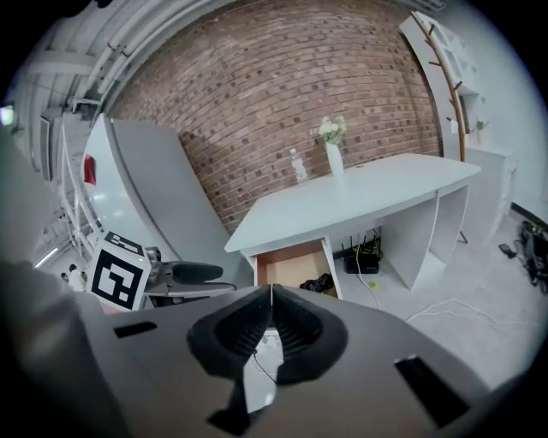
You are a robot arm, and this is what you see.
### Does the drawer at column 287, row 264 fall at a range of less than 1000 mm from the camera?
Yes

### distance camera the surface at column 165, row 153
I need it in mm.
The camera is 566 mm from the surface at column 165, row 153.

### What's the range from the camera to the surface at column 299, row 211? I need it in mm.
Maybe 467 mm.

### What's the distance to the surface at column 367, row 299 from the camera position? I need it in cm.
It's 64.5 cm away.

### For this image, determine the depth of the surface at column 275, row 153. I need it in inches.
Approximately 30.8 in.

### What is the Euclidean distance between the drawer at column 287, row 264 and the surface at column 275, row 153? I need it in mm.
They're about 673 mm apart.

